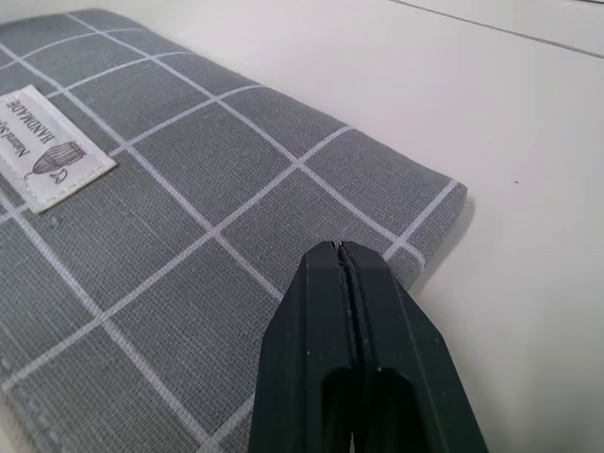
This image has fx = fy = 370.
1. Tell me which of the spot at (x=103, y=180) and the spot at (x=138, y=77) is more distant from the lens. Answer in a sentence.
That would be the spot at (x=138, y=77).
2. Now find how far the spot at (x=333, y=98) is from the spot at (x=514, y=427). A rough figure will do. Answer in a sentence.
I get 13 cm.
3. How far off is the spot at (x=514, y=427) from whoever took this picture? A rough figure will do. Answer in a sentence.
The depth is 8 cm.
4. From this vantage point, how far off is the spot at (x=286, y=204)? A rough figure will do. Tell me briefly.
Somewhere near 11 cm.
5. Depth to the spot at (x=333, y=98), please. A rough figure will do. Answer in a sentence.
Its depth is about 16 cm.
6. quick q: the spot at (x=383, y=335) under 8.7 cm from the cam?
Yes
